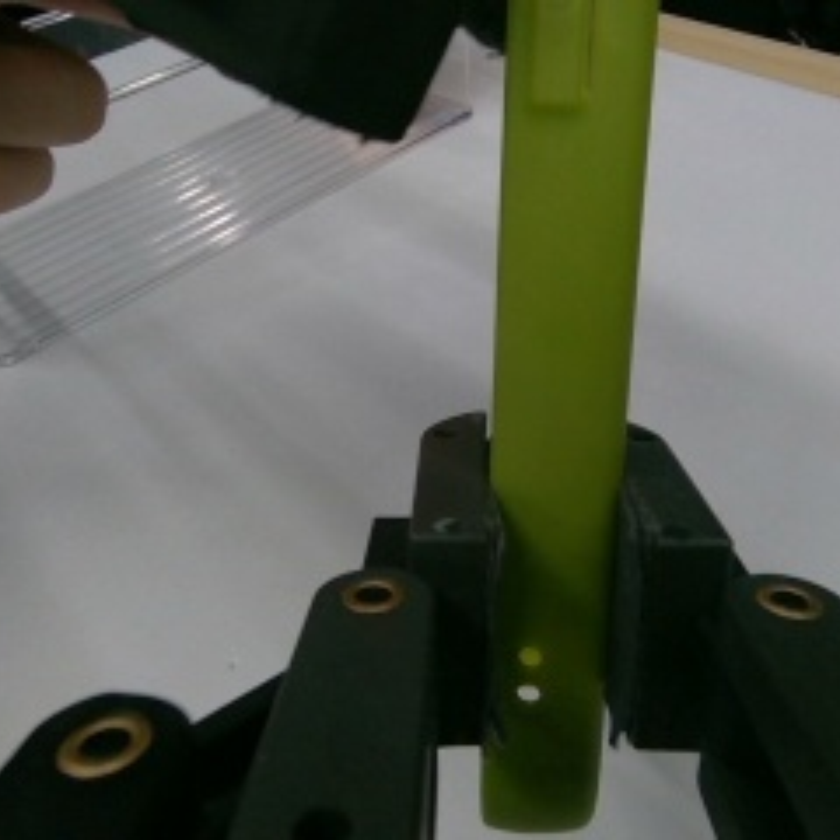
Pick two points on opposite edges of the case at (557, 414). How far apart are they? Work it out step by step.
Physical size ≈ 1.4 cm
Opposite edges: (494, 411), (624, 418)
Apparent size = √((624 - 494)² + (418 - 411)²) = 130 px
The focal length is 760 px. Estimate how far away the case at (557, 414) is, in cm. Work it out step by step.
Distance = focal length × physical size / apparent size = 760 × 1.4 / 130 = 8.2 cm
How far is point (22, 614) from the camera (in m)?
0.205
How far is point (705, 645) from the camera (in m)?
0.075
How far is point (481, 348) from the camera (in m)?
0.262
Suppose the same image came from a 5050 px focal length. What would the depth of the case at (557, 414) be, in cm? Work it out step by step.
Distance = focal length × physical size / apparent size = 5050 × 1.4 / 130 = 54.4 cm
